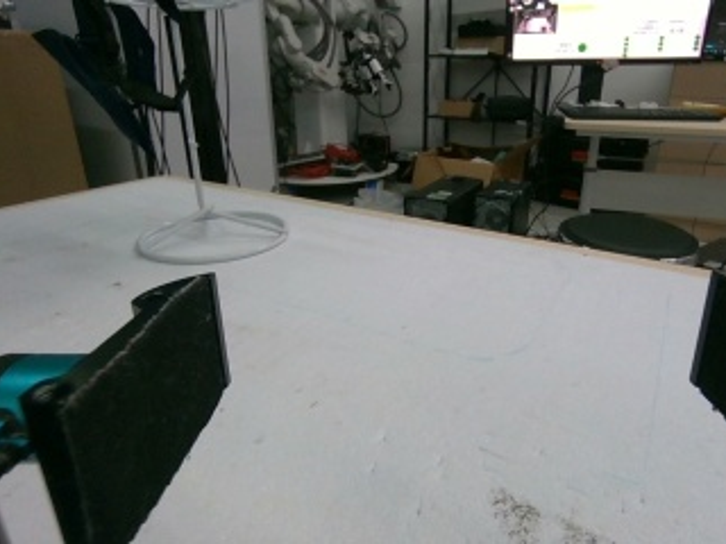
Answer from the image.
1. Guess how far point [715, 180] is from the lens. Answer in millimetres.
1536mm.
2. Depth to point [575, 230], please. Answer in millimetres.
1141mm.
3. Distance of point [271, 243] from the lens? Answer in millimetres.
450mm.
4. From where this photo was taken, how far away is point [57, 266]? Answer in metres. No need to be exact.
0.43m.
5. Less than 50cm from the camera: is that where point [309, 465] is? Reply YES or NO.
YES.
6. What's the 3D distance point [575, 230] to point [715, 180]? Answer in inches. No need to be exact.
32in.
